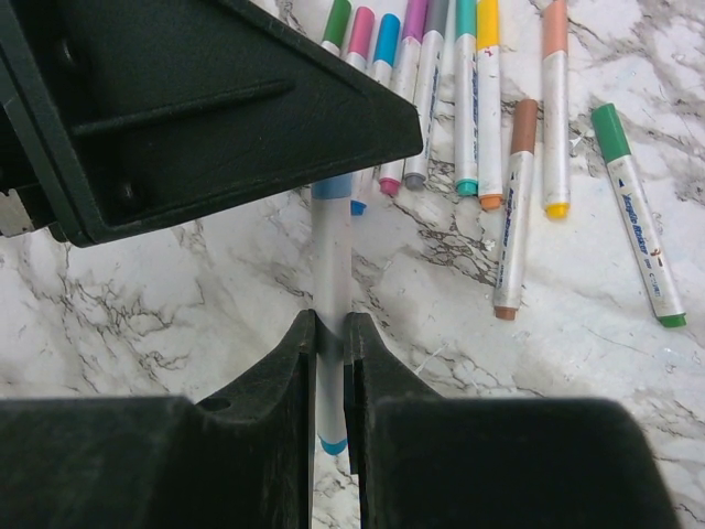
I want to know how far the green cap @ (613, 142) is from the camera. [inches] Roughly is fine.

9 inches

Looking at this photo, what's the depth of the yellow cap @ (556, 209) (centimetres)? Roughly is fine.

23 centimetres

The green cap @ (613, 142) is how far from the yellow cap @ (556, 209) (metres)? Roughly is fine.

0.05 metres

